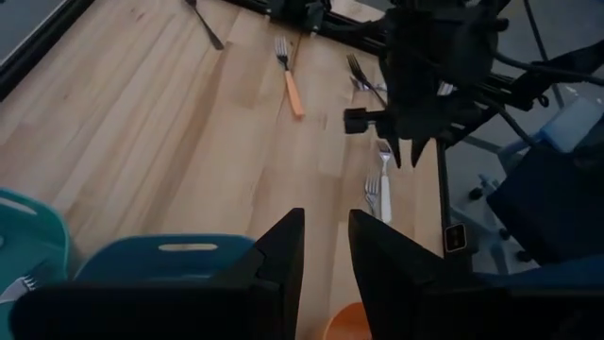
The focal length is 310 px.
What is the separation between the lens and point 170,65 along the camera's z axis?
54.8 centimetres

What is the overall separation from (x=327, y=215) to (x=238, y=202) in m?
0.143

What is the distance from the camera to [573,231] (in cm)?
102.8

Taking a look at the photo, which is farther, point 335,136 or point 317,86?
point 317,86

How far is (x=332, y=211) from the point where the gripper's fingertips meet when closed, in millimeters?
401

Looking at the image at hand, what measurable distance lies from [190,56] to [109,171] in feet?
0.869

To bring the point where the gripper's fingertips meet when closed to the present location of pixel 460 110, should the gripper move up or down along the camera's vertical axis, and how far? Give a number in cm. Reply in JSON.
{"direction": "up", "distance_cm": 10.2}

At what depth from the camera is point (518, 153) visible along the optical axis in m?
1.261

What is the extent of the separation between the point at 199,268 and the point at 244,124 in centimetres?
25.5

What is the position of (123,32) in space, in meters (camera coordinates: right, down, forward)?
(-0.330, -0.256, 0.553)

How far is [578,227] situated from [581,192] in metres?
0.120

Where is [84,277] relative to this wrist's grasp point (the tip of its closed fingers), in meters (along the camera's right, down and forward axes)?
(-0.208, 0.075, 0.162)

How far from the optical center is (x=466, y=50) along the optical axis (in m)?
0.313

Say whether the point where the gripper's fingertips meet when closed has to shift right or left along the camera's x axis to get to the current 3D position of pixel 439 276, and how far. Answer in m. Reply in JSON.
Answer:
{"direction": "right", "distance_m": 0.017}

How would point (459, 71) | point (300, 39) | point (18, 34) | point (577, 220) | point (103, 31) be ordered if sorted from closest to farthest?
point (459, 71)
point (18, 34)
point (103, 31)
point (300, 39)
point (577, 220)

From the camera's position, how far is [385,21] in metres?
0.387

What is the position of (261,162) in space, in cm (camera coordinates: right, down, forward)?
(-7.0, -1.7, 51.0)

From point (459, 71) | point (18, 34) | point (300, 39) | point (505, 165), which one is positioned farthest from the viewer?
point (505, 165)

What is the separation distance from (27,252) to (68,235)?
14.4 centimetres

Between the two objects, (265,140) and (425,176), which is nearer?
(265,140)

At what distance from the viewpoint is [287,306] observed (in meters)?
0.066

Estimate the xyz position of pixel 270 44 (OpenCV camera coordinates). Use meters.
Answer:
(-0.071, -0.271, 0.645)

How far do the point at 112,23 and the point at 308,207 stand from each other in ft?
1.612

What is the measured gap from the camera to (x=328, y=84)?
638 mm

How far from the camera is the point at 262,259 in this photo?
0.068 meters

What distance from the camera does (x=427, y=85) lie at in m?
0.366

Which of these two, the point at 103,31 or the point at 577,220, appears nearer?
the point at 103,31
